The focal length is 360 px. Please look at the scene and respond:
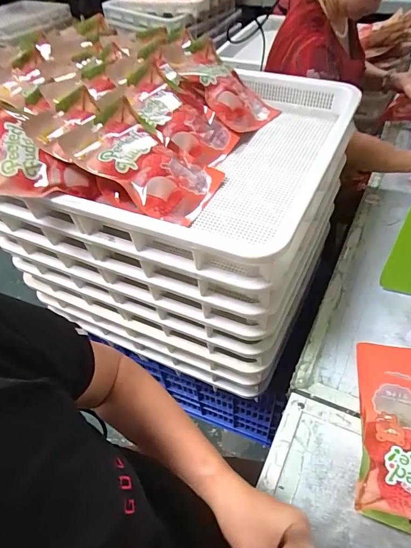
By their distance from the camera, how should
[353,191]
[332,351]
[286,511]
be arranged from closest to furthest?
[286,511] < [332,351] < [353,191]

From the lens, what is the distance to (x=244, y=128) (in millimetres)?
680

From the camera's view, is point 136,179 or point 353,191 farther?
point 353,191

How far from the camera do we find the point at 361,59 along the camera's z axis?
88.3 centimetres

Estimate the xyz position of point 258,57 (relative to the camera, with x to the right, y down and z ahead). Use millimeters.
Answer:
(177, -702, 1247)

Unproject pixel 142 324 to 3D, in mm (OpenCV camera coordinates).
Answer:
(-133, 110, 742)

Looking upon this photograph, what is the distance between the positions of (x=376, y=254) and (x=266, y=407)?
479 mm

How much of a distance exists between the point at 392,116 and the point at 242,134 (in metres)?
0.636

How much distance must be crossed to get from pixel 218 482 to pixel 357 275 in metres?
0.525

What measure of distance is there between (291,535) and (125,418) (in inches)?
8.76

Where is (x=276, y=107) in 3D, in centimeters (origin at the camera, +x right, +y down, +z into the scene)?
(14.7, -33.8, 77.1)

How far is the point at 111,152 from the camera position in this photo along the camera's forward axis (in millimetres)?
551

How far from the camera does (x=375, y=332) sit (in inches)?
24.67

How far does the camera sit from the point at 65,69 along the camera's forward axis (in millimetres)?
711

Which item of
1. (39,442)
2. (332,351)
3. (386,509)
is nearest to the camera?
(39,442)

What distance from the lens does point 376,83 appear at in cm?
97.8

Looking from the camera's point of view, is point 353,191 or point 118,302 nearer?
point 118,302

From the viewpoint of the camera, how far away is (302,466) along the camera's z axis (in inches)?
19.26

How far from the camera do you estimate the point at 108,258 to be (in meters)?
0.616

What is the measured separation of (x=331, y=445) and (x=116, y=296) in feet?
1.526

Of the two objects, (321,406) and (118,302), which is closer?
(321,406)

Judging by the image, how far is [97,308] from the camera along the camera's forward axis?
30.68 inches

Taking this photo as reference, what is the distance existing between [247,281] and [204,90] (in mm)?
400
